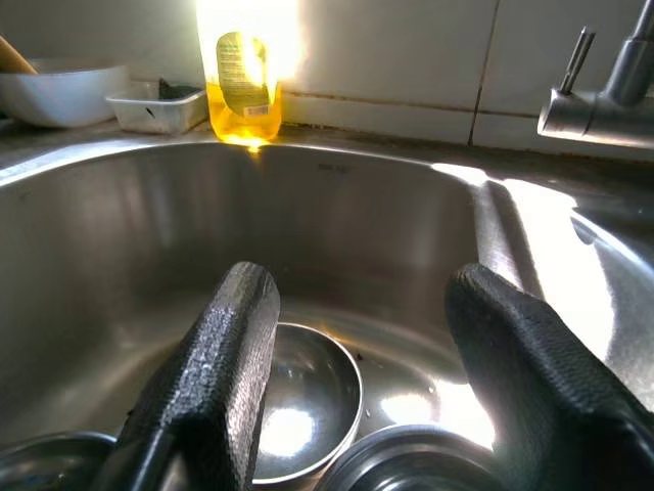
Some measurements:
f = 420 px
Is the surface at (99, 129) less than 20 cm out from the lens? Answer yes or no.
No.

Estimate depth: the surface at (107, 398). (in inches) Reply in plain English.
The z-distance from the camera to the surface at (107, 398) is 14.7 in.

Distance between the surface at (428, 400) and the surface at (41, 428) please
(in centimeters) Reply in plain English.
The straight-line distance between the surface at (428, 400) and the surface at (41, 428) is 33.5 cm.

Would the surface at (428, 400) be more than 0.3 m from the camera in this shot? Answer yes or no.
Yes.

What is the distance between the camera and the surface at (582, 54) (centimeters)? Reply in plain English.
The estimated depth of the surface at (582, 54) from the camera is 23.6 cm.

